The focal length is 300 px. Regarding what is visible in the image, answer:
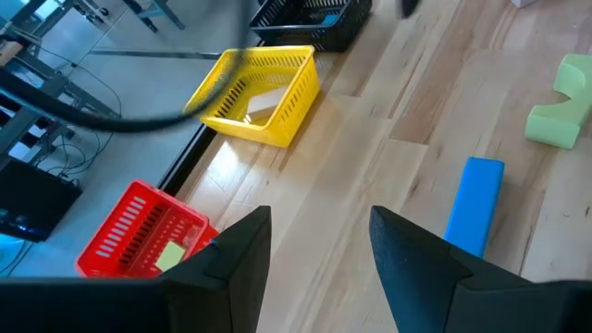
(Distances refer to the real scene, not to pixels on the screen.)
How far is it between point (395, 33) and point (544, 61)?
0.516ft

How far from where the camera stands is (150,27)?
139.47 inches

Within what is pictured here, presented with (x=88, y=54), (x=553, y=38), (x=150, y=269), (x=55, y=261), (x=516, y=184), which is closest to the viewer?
(x=516, y=184)

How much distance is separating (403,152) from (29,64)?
3404 millimetres

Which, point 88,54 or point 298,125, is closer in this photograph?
point 298,125

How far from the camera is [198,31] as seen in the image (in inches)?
114.79

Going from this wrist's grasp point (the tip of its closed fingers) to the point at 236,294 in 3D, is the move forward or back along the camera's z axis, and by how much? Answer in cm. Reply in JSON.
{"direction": "back", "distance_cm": 4.9}

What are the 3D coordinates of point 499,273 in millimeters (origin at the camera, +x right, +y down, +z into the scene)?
(43, 22, 63)

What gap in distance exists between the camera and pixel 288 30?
0.388 meters

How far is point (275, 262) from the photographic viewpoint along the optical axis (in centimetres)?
28.0

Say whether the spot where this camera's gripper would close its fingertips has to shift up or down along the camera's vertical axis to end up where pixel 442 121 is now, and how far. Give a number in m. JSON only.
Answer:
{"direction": "up", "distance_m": 0.062}

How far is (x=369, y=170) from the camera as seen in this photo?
0.924ft

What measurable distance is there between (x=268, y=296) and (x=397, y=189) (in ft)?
0.485

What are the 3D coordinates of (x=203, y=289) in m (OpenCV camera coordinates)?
(-0.014, 0.017, 0.043)

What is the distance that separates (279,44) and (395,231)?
1.332 feet

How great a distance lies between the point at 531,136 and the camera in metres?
0.225

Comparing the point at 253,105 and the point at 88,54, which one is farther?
the point at 88,54

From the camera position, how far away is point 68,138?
2.865 meters

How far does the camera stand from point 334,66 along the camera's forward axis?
0.380 m

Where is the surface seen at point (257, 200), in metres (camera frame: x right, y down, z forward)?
(-0.044, 0.034, 0.328)

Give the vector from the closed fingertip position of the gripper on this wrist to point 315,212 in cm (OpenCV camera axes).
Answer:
(0.7, 2.2, 17.6)

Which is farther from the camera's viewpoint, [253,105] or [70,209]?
[70,209]

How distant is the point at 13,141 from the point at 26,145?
0.545 m

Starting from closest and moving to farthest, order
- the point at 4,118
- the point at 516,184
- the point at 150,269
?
1. the point at 516,184
2. the point at 150,269
3. the point at 4,118

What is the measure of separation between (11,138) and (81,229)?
2.749 feet

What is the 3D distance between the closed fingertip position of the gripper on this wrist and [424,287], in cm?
4.3

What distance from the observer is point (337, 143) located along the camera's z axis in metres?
0.315
